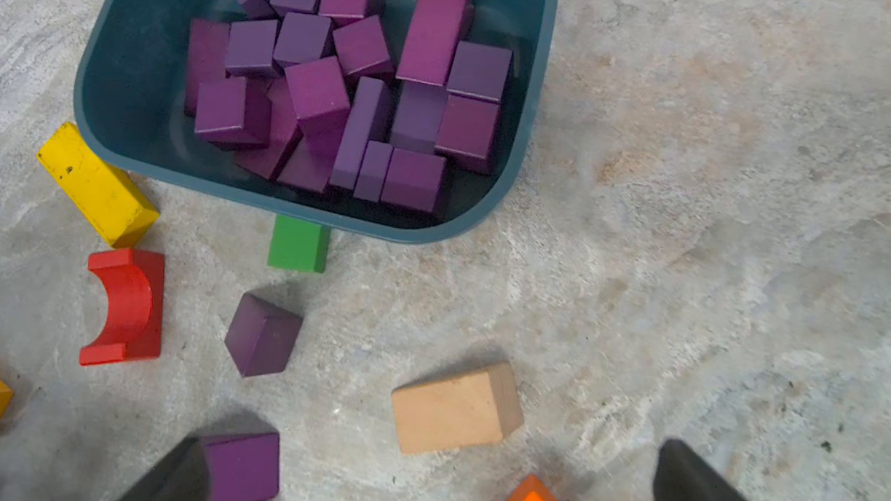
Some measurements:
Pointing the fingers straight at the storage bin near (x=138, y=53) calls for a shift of 18 cm to the left and 3 cm up.
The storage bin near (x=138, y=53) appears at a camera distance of 28 cm.
